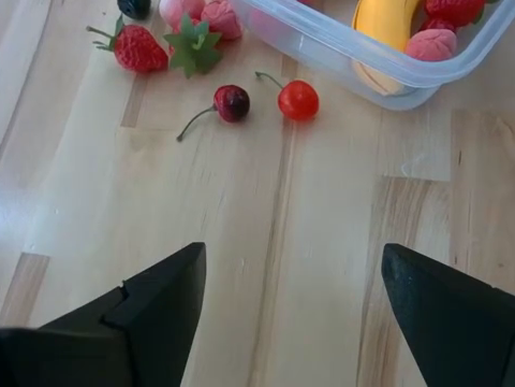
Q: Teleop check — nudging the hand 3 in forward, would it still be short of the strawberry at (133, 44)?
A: yes
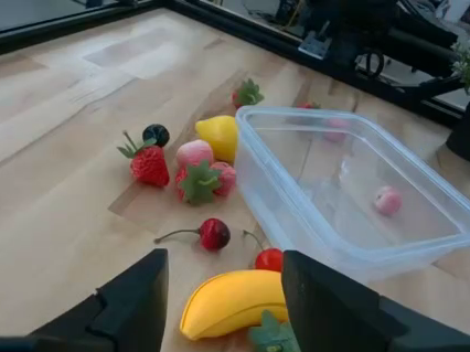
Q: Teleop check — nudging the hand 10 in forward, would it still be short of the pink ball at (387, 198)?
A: no
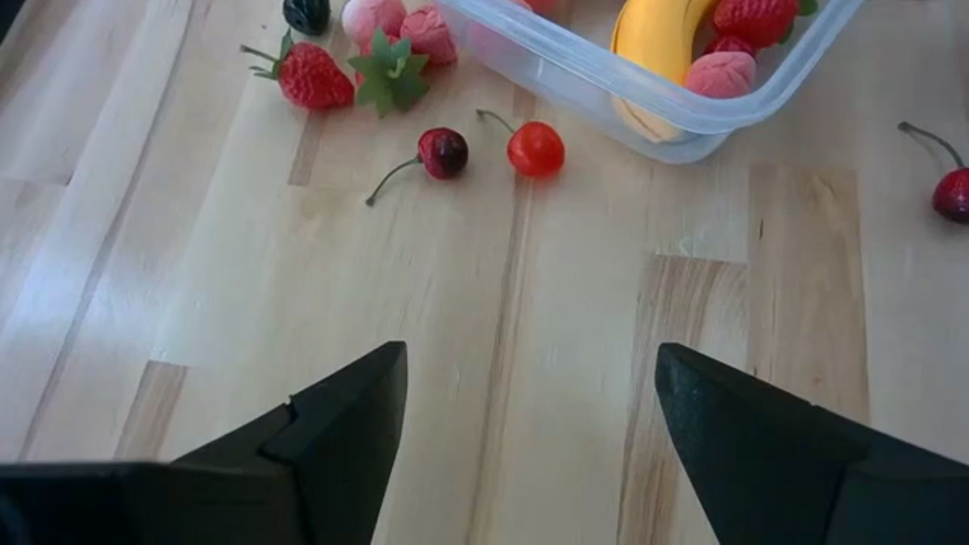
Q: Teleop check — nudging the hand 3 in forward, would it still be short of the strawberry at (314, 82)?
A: yes
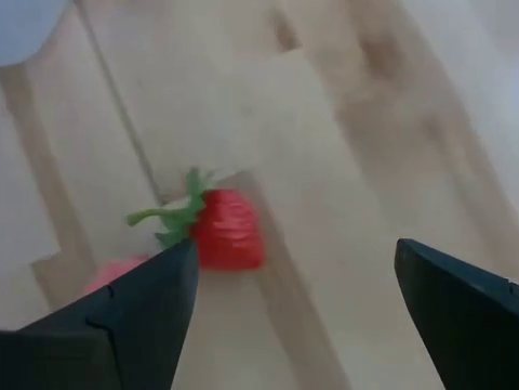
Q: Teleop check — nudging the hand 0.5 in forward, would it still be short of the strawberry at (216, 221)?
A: yes
